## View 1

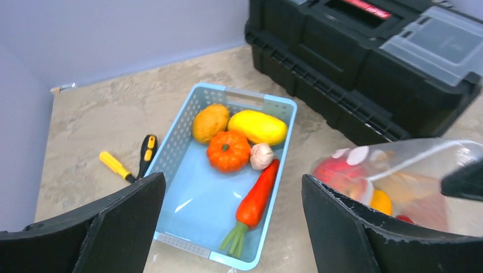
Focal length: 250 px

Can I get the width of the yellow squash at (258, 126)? 62 millimeters.
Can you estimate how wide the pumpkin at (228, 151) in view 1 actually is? 80 millimeters.
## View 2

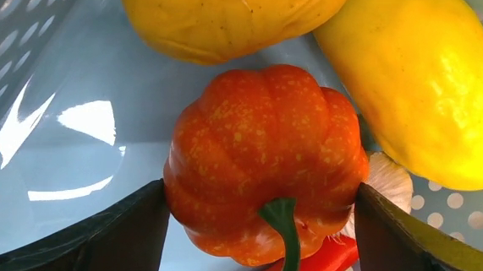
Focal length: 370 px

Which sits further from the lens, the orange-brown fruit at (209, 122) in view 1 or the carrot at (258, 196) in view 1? The orange-brown fruit.
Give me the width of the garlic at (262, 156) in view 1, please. 46 millimeters.
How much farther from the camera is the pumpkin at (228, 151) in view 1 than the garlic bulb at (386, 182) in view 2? 277 millimeters.
